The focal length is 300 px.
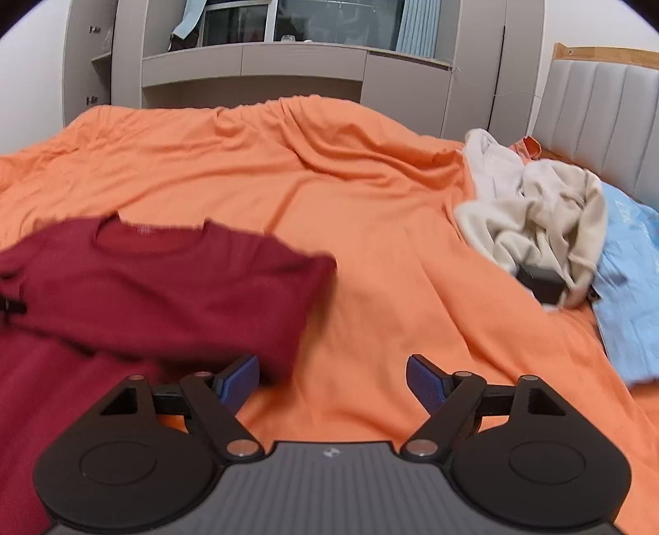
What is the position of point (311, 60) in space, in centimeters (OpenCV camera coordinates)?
(-11.5, -120.7, 130.9)

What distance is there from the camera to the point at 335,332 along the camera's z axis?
0.258m

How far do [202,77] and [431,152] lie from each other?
154.1 centimetres

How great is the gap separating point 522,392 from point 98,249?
42.6cm

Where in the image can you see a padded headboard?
(606,111)

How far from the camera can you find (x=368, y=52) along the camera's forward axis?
1267 mm

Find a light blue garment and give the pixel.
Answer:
[626,288]

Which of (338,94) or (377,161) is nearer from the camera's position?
(377,161)

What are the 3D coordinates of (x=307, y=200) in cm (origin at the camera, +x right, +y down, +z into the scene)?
(-3.9, -13.0, 44.9)

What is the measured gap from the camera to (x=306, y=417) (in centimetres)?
19.4

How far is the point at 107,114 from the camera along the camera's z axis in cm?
91.1

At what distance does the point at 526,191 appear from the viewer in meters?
0.465

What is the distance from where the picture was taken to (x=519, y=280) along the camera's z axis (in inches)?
13.63

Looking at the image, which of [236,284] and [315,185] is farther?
[315,185]

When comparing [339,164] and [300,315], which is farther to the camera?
[339,164]

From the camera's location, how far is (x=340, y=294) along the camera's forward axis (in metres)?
0.277

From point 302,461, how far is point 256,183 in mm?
558

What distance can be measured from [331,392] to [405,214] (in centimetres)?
31.1

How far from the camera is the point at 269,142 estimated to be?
69.5 centimetres
